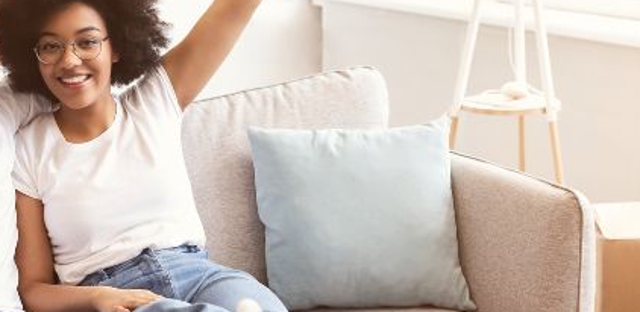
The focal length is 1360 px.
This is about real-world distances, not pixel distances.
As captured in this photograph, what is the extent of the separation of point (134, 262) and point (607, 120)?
1793 mm

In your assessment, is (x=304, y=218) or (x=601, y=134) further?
(x=601, y=134)

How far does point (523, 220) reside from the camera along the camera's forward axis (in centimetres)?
243

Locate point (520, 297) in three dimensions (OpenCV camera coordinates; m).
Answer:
(0.35, 0.25, 2.43)

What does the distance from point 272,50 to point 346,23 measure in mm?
319

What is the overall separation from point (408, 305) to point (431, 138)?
0.33m

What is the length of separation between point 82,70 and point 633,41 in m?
1.72

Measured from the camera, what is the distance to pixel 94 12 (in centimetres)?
231

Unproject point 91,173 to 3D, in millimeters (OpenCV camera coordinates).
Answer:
(-382, 29, 2255)

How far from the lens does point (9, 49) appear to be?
7.62 feet

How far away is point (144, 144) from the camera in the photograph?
2.32 meters

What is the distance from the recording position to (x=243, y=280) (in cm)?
223

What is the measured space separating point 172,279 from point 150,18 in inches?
20.7

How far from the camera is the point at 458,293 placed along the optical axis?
2.53 metres

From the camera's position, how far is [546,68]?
134 inches

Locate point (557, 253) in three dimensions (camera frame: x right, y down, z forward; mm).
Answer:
(400, 166, 2360)

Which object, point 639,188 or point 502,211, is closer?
point 502,211

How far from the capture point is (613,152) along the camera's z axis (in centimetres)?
364

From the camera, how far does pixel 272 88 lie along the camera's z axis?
2.76 metres

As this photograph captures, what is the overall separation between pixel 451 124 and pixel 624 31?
0.55m

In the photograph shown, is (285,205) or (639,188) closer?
(285,205)
